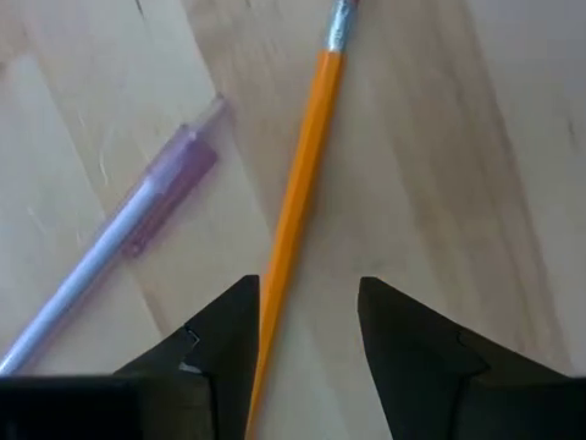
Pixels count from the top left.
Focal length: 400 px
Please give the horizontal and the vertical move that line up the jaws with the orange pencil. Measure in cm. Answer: 0.6 centimetres right and 4.7 centimetres up
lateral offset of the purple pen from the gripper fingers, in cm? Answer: 4.1 centimetres left
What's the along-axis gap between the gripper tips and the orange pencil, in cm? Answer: 4.4 centimetres
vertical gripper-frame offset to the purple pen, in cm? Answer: 2.9 centimetres up
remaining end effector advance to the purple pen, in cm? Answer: 4.0 centimetres
